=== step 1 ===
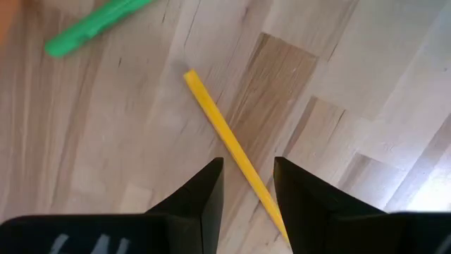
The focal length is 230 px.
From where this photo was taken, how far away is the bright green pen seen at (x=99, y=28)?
roughly 121 millimetres

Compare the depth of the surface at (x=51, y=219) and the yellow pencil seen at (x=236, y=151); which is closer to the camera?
the surface at (x=51, y=219)

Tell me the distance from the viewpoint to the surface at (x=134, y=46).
roughly 130 millimetres

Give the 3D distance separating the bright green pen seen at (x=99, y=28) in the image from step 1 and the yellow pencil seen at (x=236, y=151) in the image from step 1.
roughly 103 millimetres

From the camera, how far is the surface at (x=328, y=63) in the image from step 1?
roughly 136 millimetres

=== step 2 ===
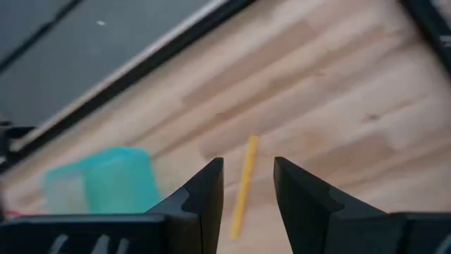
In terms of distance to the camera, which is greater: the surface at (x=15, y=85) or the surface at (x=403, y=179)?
the surface at (x=15, y=85)

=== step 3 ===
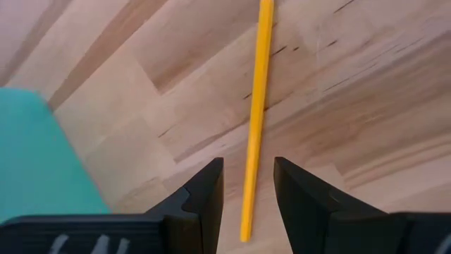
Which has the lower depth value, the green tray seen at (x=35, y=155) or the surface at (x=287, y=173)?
the surface at (x=287, y=173)

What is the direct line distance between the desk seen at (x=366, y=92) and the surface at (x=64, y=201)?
roughly 227 millimetres

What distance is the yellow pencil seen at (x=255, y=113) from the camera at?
roughly 143 millimetres

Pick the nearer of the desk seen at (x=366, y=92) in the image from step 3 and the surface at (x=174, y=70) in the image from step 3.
the desk seen at (x=366, y=92) in the image from step 3

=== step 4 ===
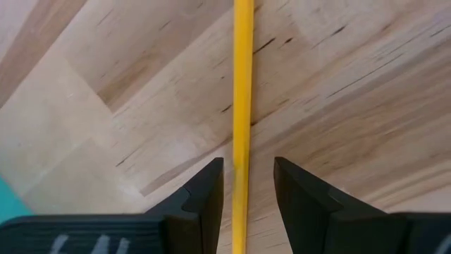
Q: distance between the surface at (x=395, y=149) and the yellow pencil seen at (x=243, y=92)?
roughly 72 millimetres

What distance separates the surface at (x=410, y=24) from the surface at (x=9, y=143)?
roughly 221 millimetres

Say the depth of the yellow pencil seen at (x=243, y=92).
roughly 101 millimetres

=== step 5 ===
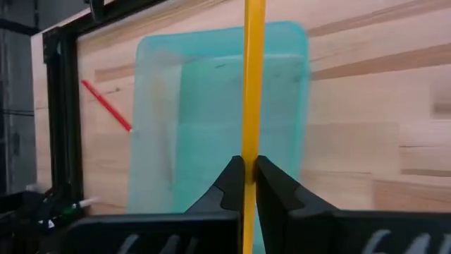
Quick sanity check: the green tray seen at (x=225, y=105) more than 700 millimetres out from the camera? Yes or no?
no

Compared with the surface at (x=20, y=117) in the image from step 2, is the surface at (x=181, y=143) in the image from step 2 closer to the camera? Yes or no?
yes

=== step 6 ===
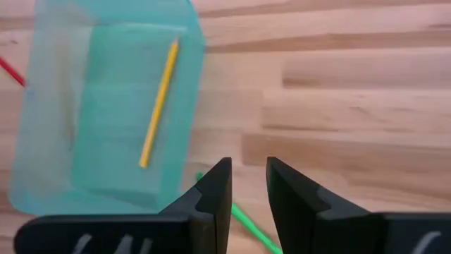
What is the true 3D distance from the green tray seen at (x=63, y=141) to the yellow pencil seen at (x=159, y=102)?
roughly 160 millimetres

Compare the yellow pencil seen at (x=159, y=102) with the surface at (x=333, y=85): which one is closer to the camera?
the surface at (x=333, y=85)

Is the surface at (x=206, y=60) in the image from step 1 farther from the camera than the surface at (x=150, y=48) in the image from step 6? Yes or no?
no

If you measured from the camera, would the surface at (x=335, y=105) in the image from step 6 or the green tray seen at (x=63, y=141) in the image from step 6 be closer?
the surface at (x=335, y=105) in the image from step 6

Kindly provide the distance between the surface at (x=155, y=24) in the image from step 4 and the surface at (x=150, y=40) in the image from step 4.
roughly 8 millimetres

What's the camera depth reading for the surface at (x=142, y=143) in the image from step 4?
roughly 124 millimetres

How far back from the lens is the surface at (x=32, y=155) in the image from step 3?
roughly 172 millimetres

